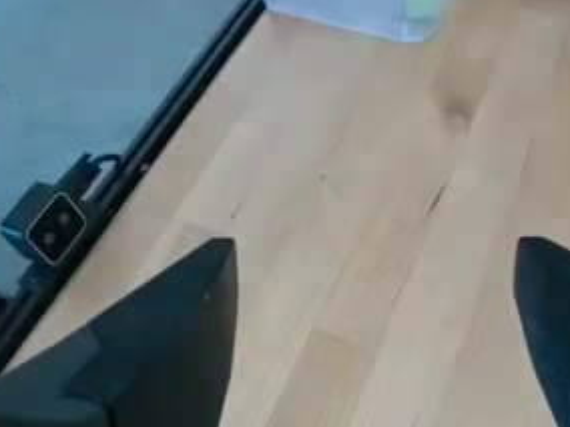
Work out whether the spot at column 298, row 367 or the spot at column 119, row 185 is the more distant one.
The spot at column 119, row 185, it's more distant.

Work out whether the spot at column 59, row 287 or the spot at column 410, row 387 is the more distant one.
The spot at column 59, row 287, it's more distant.

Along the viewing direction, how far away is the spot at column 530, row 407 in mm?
It's roughly 390 mm from the lens.

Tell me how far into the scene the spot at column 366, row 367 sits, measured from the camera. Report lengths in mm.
Roughly 424 mm.

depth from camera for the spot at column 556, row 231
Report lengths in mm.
I'd say 448 mm.

